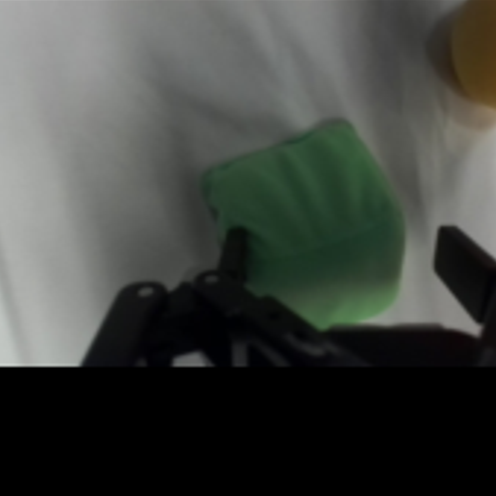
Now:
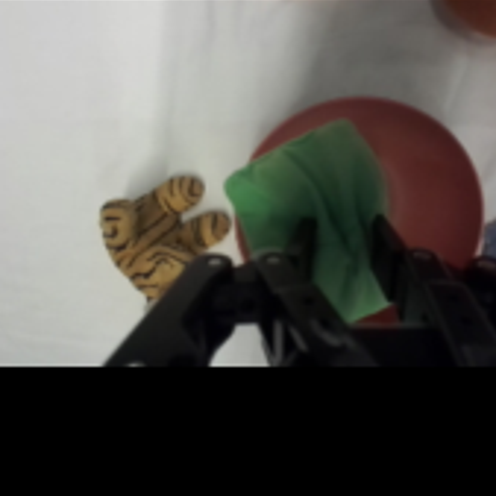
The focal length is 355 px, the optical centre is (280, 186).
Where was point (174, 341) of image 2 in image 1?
on the gripper
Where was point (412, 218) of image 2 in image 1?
out of view
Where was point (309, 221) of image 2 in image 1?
moved
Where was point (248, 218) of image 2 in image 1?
moved
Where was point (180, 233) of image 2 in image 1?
out of view
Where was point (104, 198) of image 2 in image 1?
out of view
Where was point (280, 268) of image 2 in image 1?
on the gripper
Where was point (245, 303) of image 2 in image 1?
on the gripper
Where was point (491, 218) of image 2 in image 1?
out of view
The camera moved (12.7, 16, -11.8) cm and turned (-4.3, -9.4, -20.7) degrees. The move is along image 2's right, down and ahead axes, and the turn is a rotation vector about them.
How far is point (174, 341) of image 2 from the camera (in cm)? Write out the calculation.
Same point in image 1: it moves with the camera, so can't triangulate
Depth ≈ 8.1 cm
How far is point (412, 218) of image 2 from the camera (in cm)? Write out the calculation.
Same point in image 1: out of view, so can't triangulate
Depth ≈ 30.0 cm
